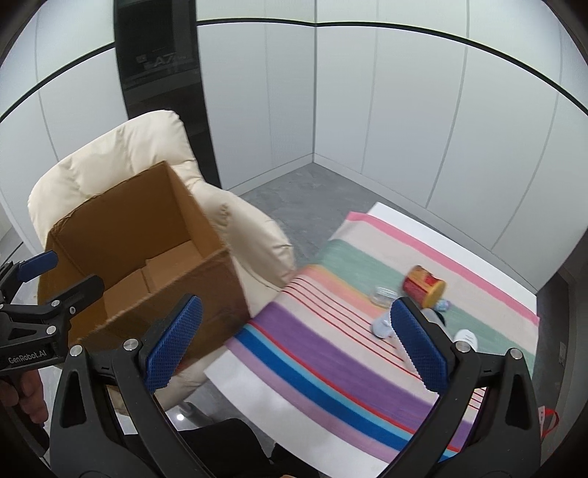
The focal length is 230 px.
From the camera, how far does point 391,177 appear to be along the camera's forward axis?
1.218 metres

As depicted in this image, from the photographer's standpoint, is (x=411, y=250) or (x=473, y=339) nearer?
(x=473, y=339)

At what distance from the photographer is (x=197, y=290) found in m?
0.227

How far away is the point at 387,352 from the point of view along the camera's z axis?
0.295 m

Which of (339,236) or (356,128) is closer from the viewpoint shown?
(339,236)

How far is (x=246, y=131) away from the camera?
1143 mm

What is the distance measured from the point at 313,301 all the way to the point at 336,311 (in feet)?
0.139

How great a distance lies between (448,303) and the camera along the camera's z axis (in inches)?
13.49

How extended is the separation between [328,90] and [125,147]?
1.208 metres

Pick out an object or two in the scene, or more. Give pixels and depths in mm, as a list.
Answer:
- red-and-yellow can (423, 286): 315 mm
- striped cloth (331, 349): 304 mm
- white table (265, 401): 248 mm

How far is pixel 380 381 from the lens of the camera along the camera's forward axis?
10.31 inches

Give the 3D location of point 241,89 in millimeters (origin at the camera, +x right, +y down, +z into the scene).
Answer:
(-272, -728, 966)

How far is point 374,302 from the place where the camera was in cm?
35.2

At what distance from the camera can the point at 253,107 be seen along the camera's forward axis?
1.084m

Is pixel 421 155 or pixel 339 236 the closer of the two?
pixel 339 236

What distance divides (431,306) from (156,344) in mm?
399

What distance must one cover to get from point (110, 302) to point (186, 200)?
0.319 meters

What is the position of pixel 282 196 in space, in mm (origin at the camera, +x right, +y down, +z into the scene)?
(-74, -214, 1358)
